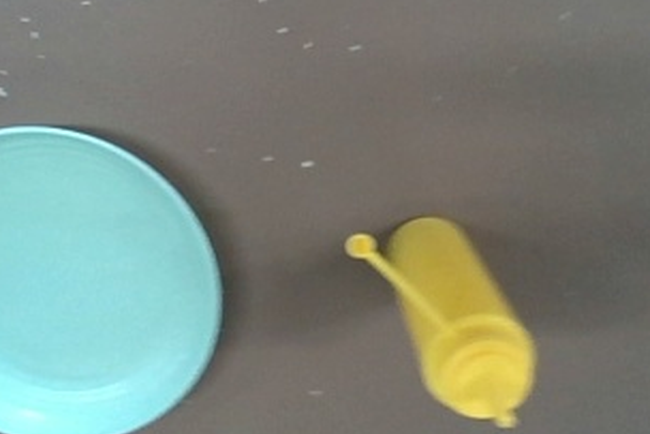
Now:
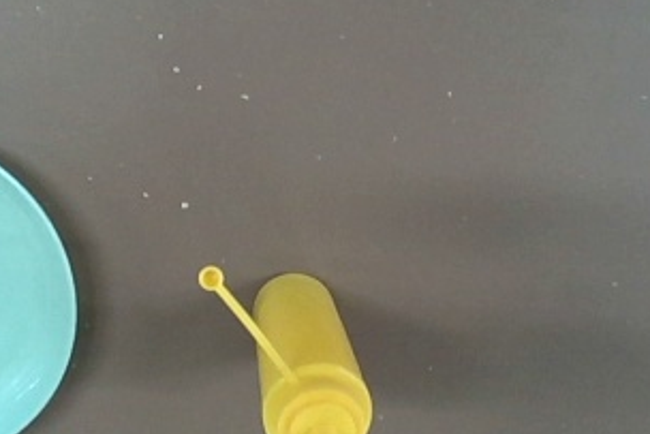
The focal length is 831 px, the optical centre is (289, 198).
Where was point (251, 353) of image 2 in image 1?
[390, 300]
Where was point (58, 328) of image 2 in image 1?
[201, 298]
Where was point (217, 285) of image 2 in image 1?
[366, 252]
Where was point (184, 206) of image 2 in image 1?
[307, 164]
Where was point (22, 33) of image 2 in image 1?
[126, 15]
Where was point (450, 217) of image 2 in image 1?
[578, 140]
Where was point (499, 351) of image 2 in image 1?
[641, 269]
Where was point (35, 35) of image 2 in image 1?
[139, 15]
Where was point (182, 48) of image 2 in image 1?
[286, 7]
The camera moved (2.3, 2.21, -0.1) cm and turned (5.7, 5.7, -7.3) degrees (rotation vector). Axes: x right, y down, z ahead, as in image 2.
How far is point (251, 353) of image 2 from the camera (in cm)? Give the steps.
In image 1: (390, 300)
Lens distortion: small
Corrected for the turn = (390, 300) rotated by (-5.7, -5.7, 7.3) degrees = (289, 391)
Parallax in x = 289 - 251 = 38 px
Pixels from centre = 289 - 289 = 0 px
Depth = (focal length · move right - pixels from centre · move ahead) / parallax = (831 · 2.3 - 0 · (-0.1)) / 38 = (1911.3 - 0) / 38 = 1911.3 / 38 = 50.3 cm
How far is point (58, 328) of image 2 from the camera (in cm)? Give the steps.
In image 1: (201, 298)
Lens distortion: small
Corrected for the turn = (201, 298) rotated by (-5.7, -5.7, 7.3) degrees = (96, 368)
Parallax in y = 368 - 328 = 40 px
Pixels from centre = 368 - 198 = 170 px
Depth = (focal length · move down - pixels from centre · move ahead) / parallax = (831 · 2.21 - 170 · (-0.1)) / 40 = (1836.51 - (-17)) / 40 = 1853.51 / 40 = 46.3 cm
